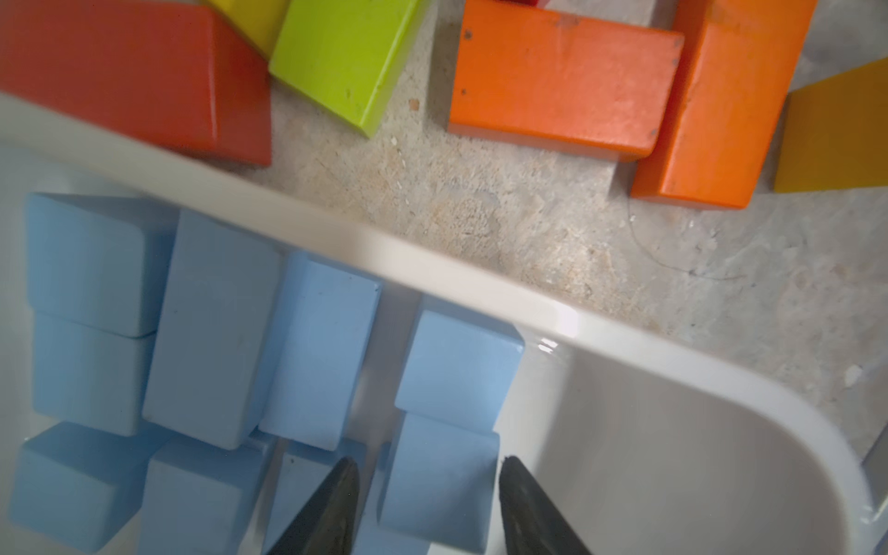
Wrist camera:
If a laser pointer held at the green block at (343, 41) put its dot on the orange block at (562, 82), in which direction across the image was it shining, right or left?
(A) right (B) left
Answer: A
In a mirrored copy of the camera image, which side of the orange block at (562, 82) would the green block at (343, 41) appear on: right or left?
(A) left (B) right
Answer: B
